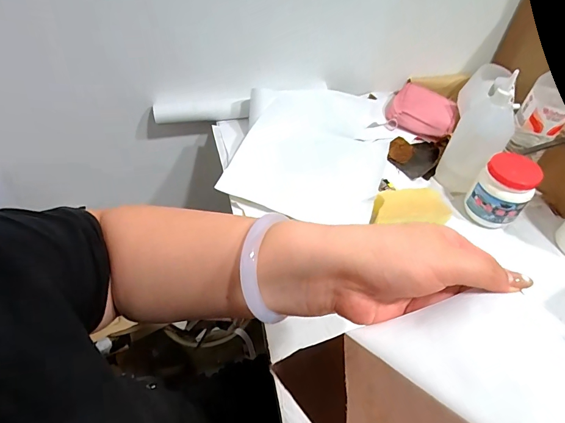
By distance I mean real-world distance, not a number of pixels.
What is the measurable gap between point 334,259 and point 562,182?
0.537m

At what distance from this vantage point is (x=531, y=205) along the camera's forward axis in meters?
0.632

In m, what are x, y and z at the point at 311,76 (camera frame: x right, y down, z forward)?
(0.059, -0.274, 0.751)

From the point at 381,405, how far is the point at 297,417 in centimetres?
18.1

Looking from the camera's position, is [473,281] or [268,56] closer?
[473,281]

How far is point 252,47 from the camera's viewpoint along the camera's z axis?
0.575m

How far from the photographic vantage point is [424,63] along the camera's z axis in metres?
0.802

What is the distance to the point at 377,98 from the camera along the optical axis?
2.553 ft

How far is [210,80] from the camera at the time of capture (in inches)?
25.36

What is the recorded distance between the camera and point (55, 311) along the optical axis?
23.9cm

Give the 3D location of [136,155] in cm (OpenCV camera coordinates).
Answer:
(-30.9, -11.9, 78.2)

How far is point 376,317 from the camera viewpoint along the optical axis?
261mm

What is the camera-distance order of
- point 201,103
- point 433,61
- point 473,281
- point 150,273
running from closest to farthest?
1. point 473,281
2. point 150,273
3. point 201,103
4. point 433,61

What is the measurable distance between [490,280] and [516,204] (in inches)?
14.16

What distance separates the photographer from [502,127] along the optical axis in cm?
55.2

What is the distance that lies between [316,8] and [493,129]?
32.9 cm

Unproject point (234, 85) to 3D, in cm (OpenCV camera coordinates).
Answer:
(-8.8, -23.2, 67.7)

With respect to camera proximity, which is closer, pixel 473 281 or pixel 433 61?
pixel 473 281

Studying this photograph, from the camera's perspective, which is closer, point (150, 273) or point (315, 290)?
point (315, 290)

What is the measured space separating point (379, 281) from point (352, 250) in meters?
0.025

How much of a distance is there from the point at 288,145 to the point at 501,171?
336mm

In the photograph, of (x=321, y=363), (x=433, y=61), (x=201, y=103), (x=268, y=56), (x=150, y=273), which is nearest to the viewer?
(x=150, y=273)

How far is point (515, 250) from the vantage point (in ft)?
1.809
